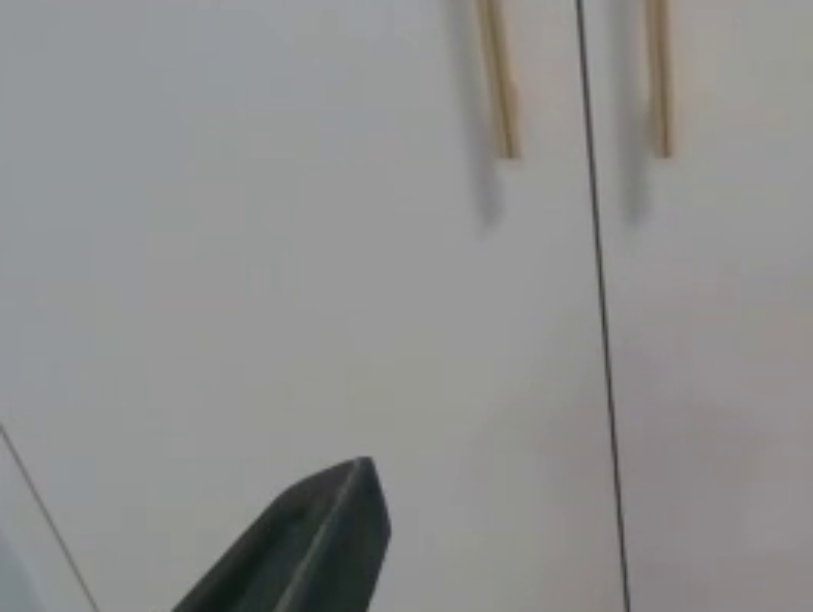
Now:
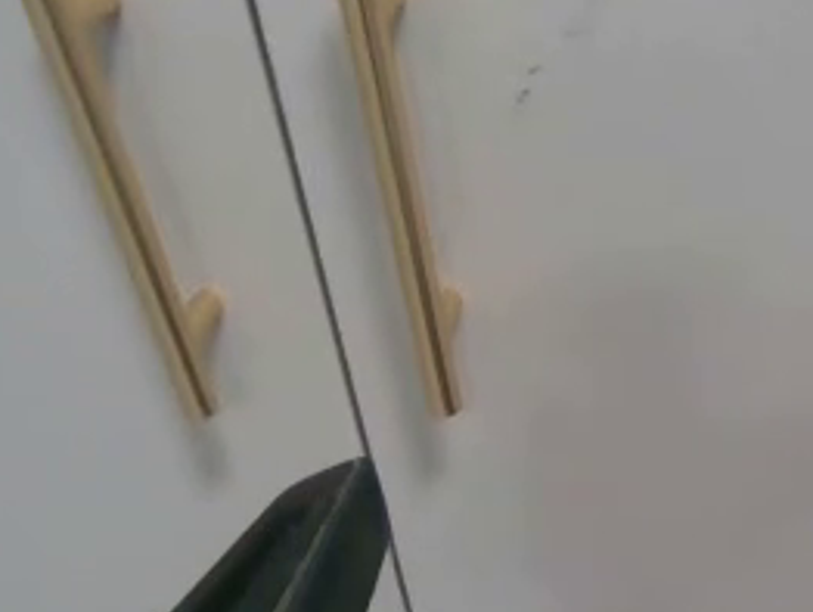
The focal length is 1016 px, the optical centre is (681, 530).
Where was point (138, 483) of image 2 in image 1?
[447, 220]
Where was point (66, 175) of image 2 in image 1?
[450, 3]
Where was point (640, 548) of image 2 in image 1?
[763, 270]
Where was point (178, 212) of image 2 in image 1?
[511, 27]
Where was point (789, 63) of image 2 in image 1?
out of view
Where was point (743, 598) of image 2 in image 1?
out of view
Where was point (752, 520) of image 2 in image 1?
out of view
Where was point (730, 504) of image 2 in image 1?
out of view
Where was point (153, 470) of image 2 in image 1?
[459, 210]
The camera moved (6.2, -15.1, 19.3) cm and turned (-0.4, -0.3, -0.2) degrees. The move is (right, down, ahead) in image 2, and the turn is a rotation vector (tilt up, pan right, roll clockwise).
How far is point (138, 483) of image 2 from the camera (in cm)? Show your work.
Same point in image 1: (447, 220)
Lens distortion: small
With the camera's turn undone = (447, 220) rotated by (0.4, 0.3, 0.2) degrees = (453, 212)
Parallax in x = 453 - 138 = 315 px
Pixels from centre = 453 - 681 = -228 px
Depth = (focal length * move right - pixels from centre * move ahead) / parallax = (1016 * 6.2 - (-228) * 19.3) / 315 = (6299.2 - (-4400.4)) / 315 = 10699.6 / 315 = 34.0 cm
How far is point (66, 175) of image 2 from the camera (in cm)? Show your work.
Same point in image 1: (450, 3)
Lens distortion: small
With the camera's turn undone = (450, 3) rotated by (0.4, 0.3, 0.2) degrees = (457, -6)
Parallax in x = 457 - 66 = 391 px
Pixels from centre = 457 - 681 = -224 px
Depth = (focal length * move right - pixels from centre * move ahead) / parallax = (1016 * 6.2 - (-224) * 19.3) / 391 = (6299.2 - (-4323.2)) / 391 = 10622.4 / 391 = 27.2 cm
